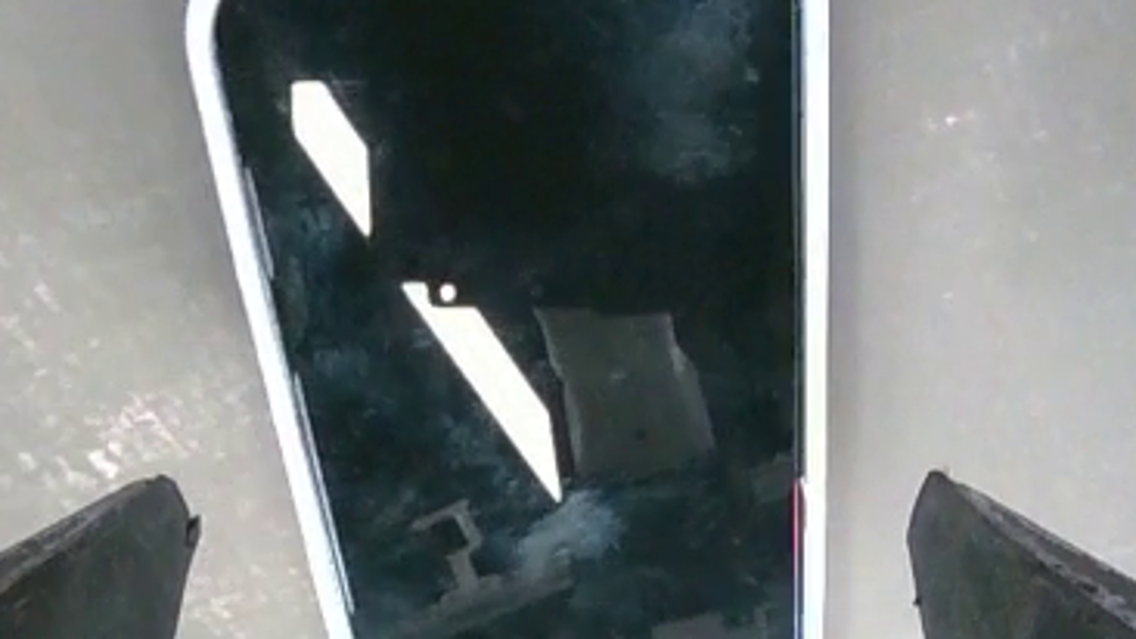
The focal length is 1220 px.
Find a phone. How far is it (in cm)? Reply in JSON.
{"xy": [513, 125], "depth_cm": 15.3}
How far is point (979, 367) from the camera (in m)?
0.18
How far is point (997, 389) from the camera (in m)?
0.18
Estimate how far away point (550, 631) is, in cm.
19.0
